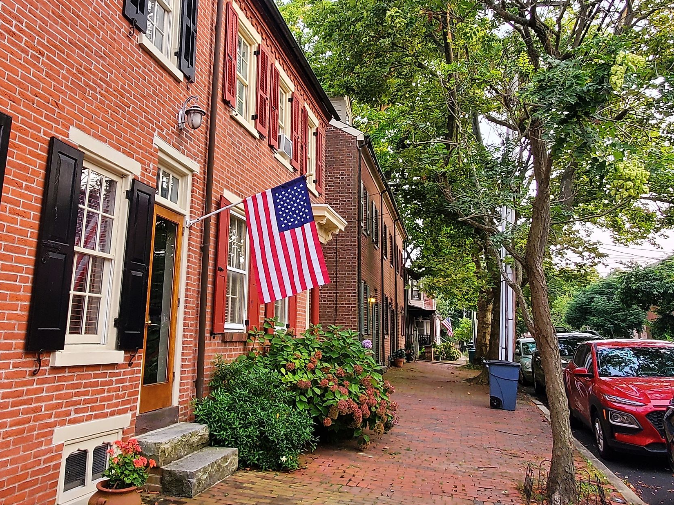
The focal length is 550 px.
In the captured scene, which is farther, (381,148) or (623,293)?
(623,293)

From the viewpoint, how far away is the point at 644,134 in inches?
261

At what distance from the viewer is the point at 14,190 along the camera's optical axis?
13.0 feet

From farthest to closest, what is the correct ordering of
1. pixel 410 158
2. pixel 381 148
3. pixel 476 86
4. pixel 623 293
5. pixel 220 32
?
pixel 623 293
pixel 381 148
pixel 410 158
pixel 476 86
pixel 220 32

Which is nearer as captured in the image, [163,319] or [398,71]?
[163,319]

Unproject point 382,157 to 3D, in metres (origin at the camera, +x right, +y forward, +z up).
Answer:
(1.82, 22.50, 3.92)

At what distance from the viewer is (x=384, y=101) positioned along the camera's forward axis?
1541 centimetres

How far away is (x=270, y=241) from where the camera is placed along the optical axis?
6890 millimetres

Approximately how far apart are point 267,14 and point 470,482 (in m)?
8.27

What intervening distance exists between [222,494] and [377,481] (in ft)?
6.88

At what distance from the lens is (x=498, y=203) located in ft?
28.9

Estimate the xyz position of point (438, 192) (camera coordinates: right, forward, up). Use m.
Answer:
(3.03, 17.00, 1.87)

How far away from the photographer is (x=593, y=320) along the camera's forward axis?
42839 mm

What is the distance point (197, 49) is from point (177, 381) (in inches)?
175

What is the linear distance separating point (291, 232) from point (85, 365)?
2.90m

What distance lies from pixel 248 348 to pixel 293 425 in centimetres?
201

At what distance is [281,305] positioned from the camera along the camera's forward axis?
36.2 ft

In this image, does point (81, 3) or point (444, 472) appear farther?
point (444, 472)

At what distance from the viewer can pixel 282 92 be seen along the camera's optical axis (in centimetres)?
1166

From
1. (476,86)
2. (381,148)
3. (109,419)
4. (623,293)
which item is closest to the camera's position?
(109,419)

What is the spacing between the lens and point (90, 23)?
16.0ft

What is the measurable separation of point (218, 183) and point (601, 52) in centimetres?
509

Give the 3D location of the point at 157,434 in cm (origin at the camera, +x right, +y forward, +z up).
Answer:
(-195, 599, -195)
